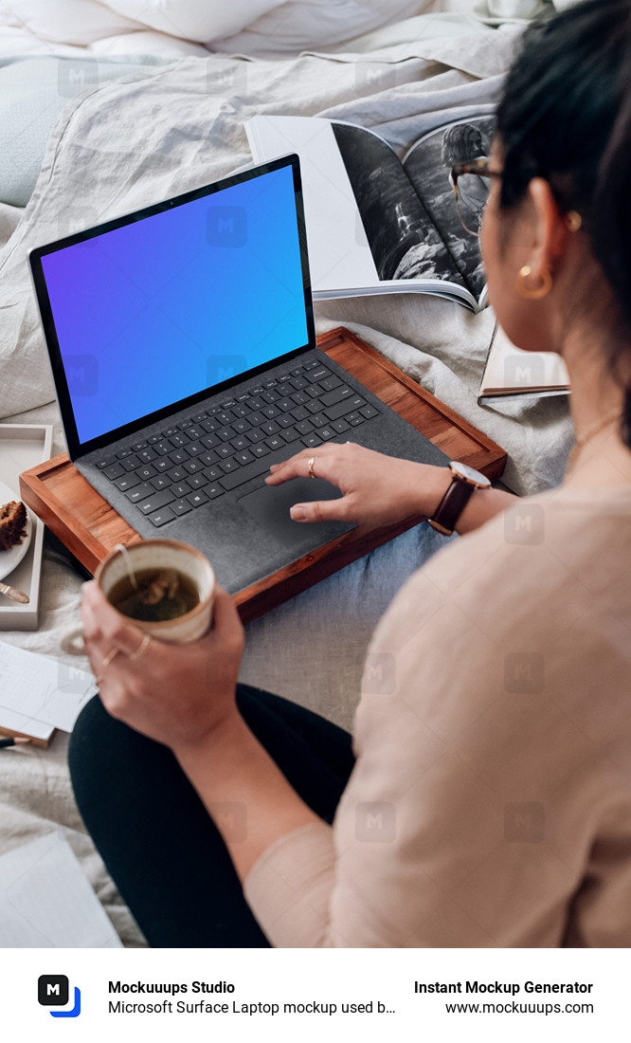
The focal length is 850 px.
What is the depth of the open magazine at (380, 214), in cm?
118.0
